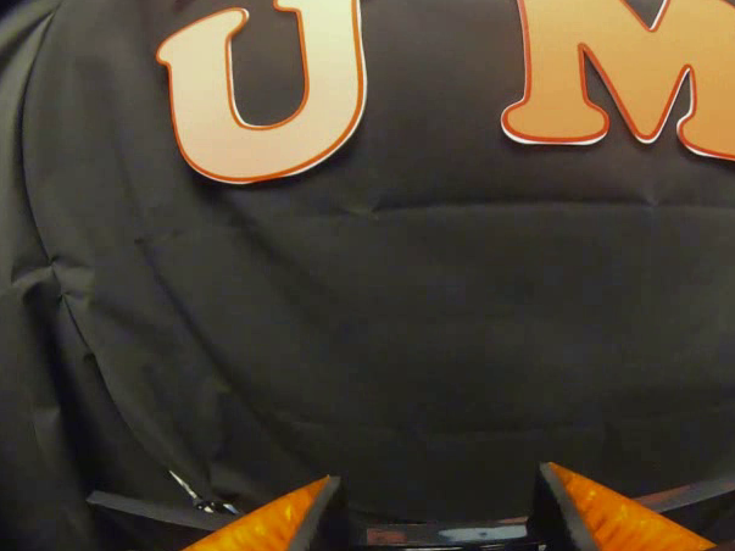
[request] Please report the distance between the lens and pixel (695, 135). In cm, please. Digits only.
[reply] 31.7
[request] Pixel (254, 430) and pixel (413, 29): which one is nearer to the camera?
[reply] pixel (413, 29)
[request] How far into the scene is pixel (148, 415), counting from the camera in cm? Digits only.
[reply] 59.7
[request] I'd like the distance from the camera to pixel (563, 354). In cm, please. Digits only.
[reply] 45.8
[request] How far away does pixel (426, 271) sit from the point where this was shot in cm? Digits only.
[reply] 46.0
[request] Give me the range from the camera to pixel (557, 73). In cm, please. Digits only.
[reply] 33.7
